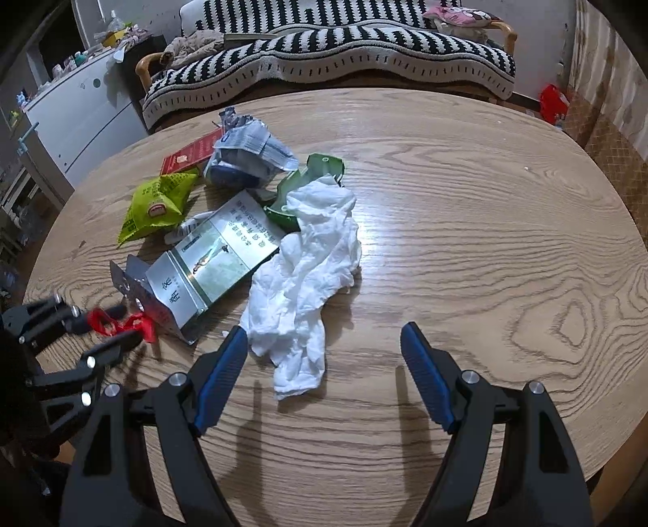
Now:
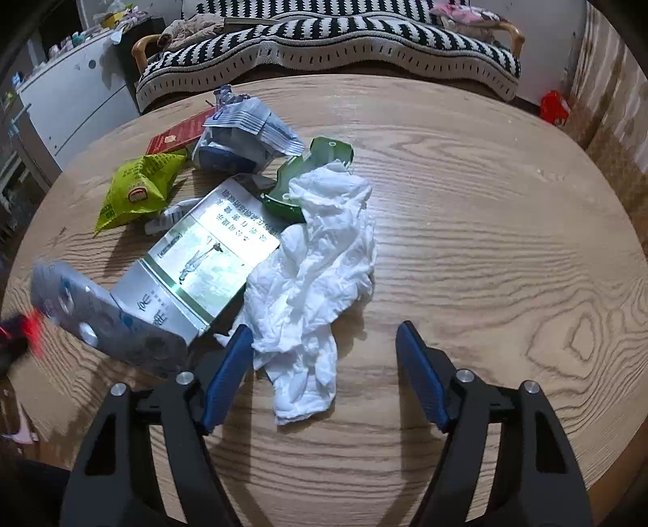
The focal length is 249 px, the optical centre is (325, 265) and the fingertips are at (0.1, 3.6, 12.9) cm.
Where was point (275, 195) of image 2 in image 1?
[275, 207]
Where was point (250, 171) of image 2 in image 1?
[254, 186]
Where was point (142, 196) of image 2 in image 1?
[161, 211]
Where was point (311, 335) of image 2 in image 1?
[302, 320]
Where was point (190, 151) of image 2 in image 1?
[201, 169]
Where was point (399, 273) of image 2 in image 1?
[386, 269]
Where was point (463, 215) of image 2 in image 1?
[446, 215]
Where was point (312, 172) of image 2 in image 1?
[306, 185]
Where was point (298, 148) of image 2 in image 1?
[294, 165]
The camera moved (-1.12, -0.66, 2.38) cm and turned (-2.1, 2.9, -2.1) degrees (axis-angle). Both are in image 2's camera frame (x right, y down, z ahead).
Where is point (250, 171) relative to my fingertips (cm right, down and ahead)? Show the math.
Same point in image 1: (254, 186)
Lens distortion: small
With the camera's turn undone = (254, 186) rotated by (2.1, -2.9, 2.1) degrees = (242, 172)
Shift in x = 242 - 250 = -8 px, too small to triangulate
Estimated depth: about 16.3 cm
Right of the camera: about -5.4 cm
Down from the camera: about -6.7 cm
Offset = (right, down, depth) - fingertips = (-5.4, -6.7, 16.3) - (0.1, 3.6, 12.9) = (-5.5, -10.3, 3.4) cm
Would closing now pinch that exact spot? no
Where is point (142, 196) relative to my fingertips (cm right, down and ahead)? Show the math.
Same point in image 1: (161, 211)
Lens distortion: too large to triangulate
Estimated depth: about 13.9 cm
Right of the camera: about -13.3 cm
Down from the camera: about -5.0 cm
Offset = (right, down, depth) - fingertips = (-13.3, -5.0, 13.9) - (0.1, 3.6, 12.9) = (-13.4, -8.6, 1.0) cm
Would closing now pinch that exact spot? no
